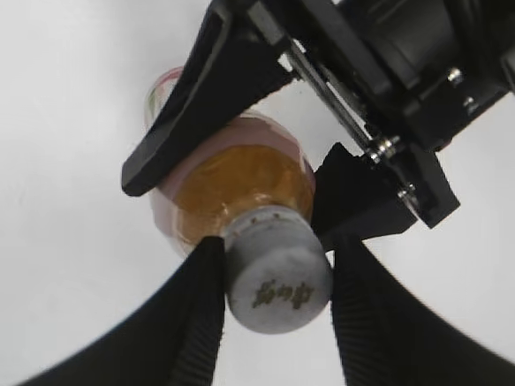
Give the along-axis distance from the fingertip plane to the bottle. Roughly is fine. Tell me briefly.
Roughly 3 centimeters ahead of the tips.
Aligning with the cap. Lateral correction? Vertical correction? Roughly is fine. Answer in a sentence.
Slide 0 centimeters left and 1 centimeter up.
Is the bottle on the gripper's line, within 4 centimeters? Yes or no?
yes
